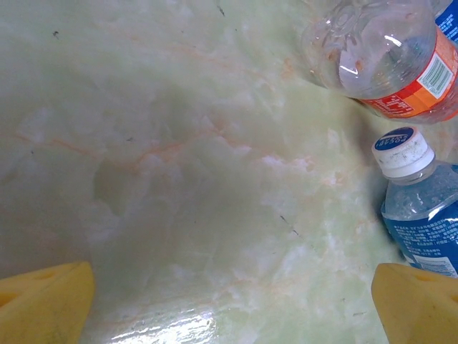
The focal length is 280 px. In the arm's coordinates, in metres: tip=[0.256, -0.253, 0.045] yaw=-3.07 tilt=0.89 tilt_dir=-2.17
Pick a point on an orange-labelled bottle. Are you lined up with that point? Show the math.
Orange-labelled bottle: at (379, 57)
Where the gripper would land if lowered straight down: (189, 249)
Offset right in the picture ≈ 0.081 m
Offset up in the picture ≈ 0.094 m
Picture right, in the arm's axes = (cos(yaw), sin(yaw)) = (cos(-3.07), sin(-3.07)) = (-0.997, -0.072)
Picture up, in the arm's axes = (-sin(yaw), cos(yaw)) = (0.072, -0.997)
Move = offset right * picture right + offset up * picture up = 0.081 * (-0.997, -0.072) + 0.094 * (0.072, -0.997) = (-0.074, -0.100) m
Goal = tip + move = (0.256, -0.253) + (-0.074, -0.100) = (0.182, -0.353) m
Length of the move = sqrt((-0.074)^2 + (-0.100)^2) = 0.124 m
Lined up (within 0.02 m)? 0.124 >= 0.02, so no
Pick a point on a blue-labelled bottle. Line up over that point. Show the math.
Blue-labelled bottle: at (429, 222)
Where the gripper would land if lowered straight down: (189, 249)
Offset right in the picture ≈ 0.144 m
Offset up in the picture ≈ 0.011 m
Picture right, in the arm's axes = (cos(yaw), sin(yaw)) = (cos(-3.07), sin(-3.07)) = (-0.997, -0.072)
Picture up, in the arm's axes = (-sin(yaw), cos(yaw)) = (0.072, -0.997)
Move = offset right * picture right + offset up * picture up = 0.144 * (-0.997, -0.072) + 0.011 * (0.072, -0.997) = (-0.143, -0.021) m
Goal = tip + move = (0.256, -0.253) + (-0.143, -0.021) = (0.113, -0.274) m
Length of the move = sqrt((-0.143)^2 + (-0.021)^2) = 0.145 m
Lined up before the move (within 0.02 m)? 0.145 >= 0.02, so no
